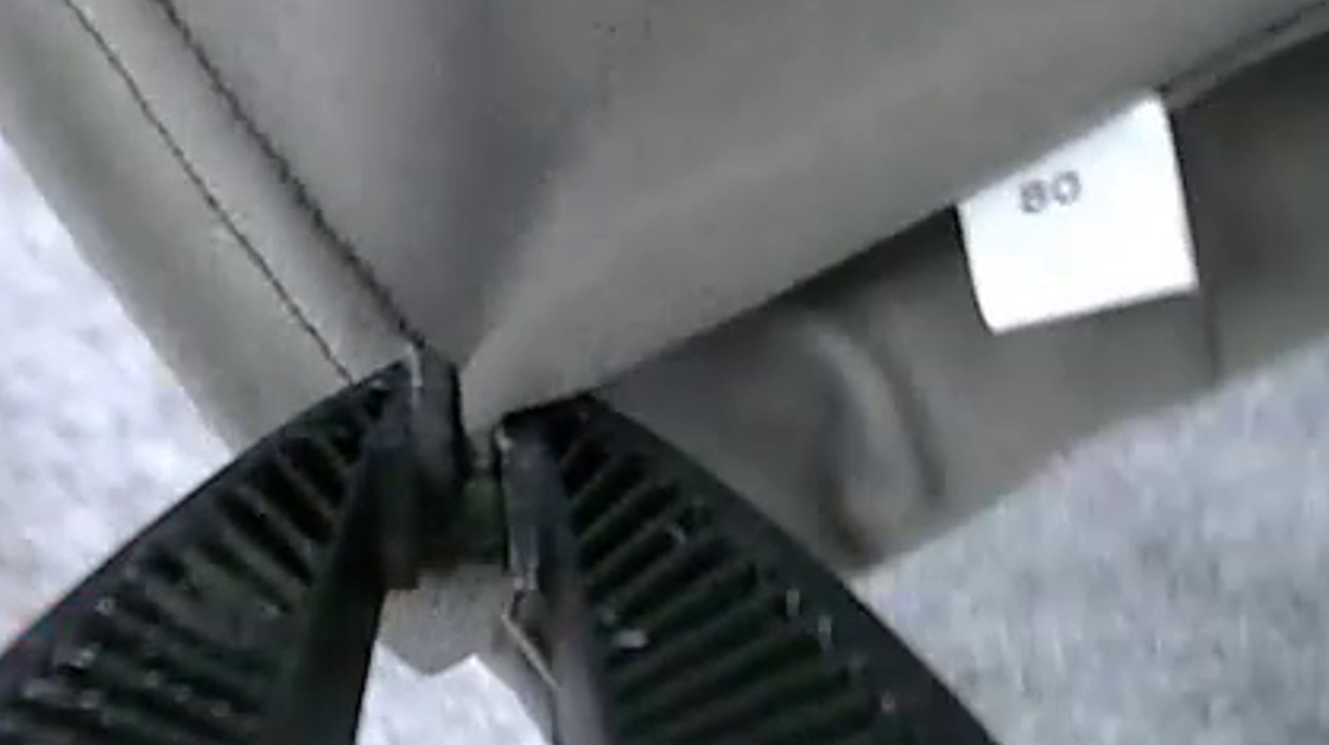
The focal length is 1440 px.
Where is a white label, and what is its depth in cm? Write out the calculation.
Position in the image: (1076, 210)
Edge pixels: (966, 240), (1182, 191)
Size in pixels = sqrt((1182 - 966)^2 + (240 - 191)^2) = 221 px
Actual size: about 2.1 cm
Distance = focal length * actual size / size in pixels = 1440 * 2.1 / 221 = 13.7 cm
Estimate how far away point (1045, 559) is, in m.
0.15
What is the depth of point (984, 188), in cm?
14.3
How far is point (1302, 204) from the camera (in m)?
0.14
